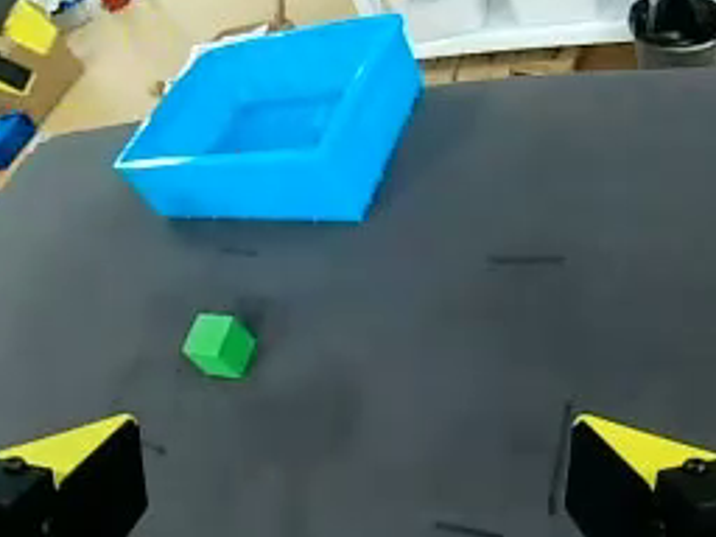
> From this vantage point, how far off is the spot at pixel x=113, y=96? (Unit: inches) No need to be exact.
106 inches
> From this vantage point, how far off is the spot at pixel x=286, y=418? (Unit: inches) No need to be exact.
13 inches
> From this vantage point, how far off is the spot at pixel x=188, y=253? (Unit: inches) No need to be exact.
19 inches
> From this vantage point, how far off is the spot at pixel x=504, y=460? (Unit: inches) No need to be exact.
11 inches
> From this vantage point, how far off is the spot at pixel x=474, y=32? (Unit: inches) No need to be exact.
61 inches
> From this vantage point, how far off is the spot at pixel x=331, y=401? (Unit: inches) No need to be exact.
13 inches
